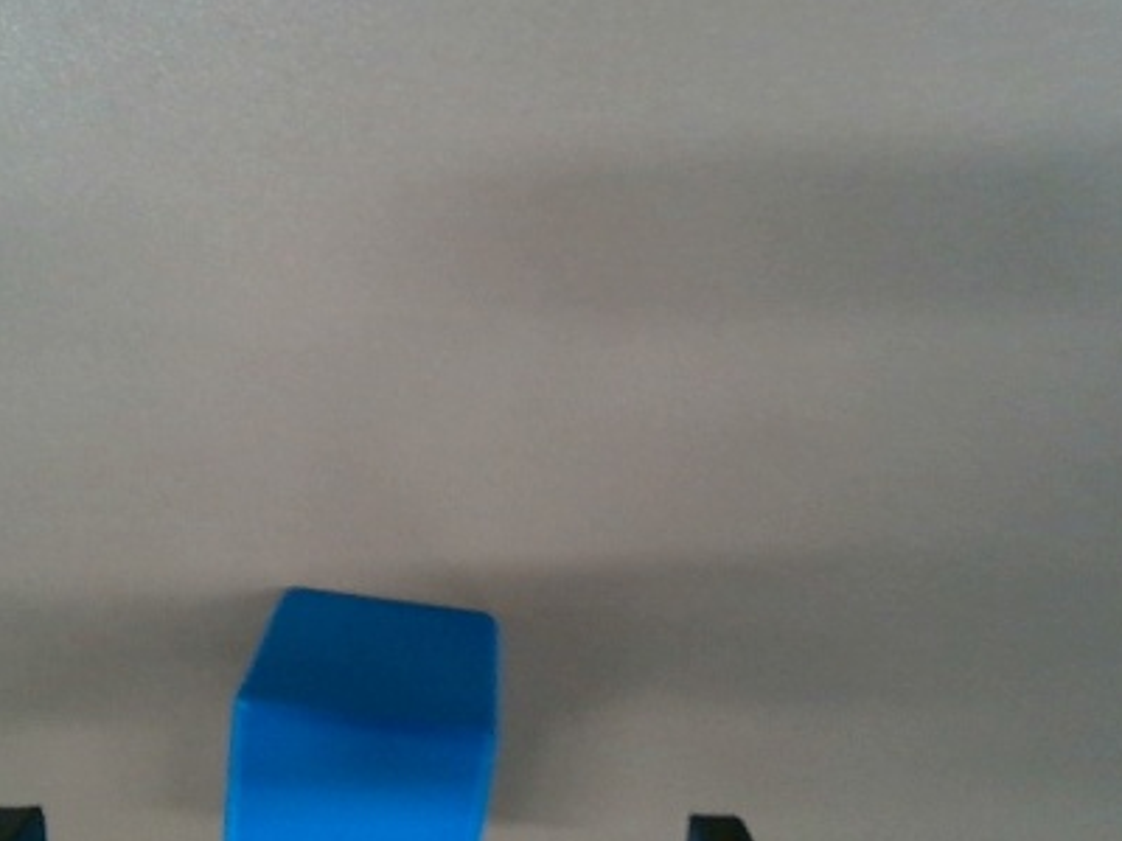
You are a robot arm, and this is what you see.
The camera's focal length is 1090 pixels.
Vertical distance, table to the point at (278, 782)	4.9 centimeters
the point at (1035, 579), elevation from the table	0.0 centimeters
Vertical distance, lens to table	22.1 centimeters
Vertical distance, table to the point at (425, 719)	4.4 centimeters
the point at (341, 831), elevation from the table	4.9 centimeters
